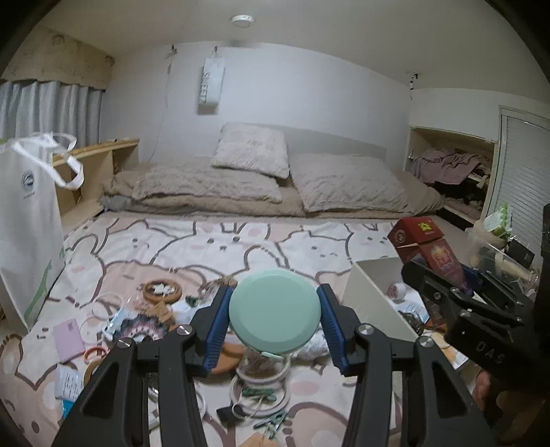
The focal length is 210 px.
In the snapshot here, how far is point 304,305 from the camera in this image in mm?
104

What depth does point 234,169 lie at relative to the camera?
965mm

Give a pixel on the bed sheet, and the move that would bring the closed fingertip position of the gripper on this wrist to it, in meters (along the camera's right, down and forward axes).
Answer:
[213, 241], offset (-0.191, -0.017, 0.533)

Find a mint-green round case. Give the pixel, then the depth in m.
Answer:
(275, 315), 0.101 m

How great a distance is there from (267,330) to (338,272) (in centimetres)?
51.3

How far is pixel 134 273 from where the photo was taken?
454 millimetres

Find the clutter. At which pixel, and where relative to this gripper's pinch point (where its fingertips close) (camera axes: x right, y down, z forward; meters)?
(151, 320), offset (-0.204, 0.107, 0.162)

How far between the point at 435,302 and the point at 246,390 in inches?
10.89

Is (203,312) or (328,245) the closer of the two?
(203,312)

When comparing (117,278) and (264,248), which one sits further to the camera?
(264,248)

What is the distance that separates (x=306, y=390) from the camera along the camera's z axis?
0.852 feet

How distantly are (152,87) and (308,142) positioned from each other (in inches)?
41.43

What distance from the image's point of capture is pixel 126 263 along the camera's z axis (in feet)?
1.57

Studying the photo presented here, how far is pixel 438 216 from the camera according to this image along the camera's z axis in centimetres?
110.0

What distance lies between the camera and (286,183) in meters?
1.08

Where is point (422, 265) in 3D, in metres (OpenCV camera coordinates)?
(0.104, 0.021, 0.119)

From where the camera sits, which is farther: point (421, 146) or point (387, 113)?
point (421, 146)

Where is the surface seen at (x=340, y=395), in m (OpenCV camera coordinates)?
(0.104, 0.248, 0.247)

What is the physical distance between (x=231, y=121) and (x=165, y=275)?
98.3 centimetres

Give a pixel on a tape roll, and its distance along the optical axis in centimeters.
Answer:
(396, 291), 44.8 centimeters

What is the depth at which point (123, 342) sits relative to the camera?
62mm
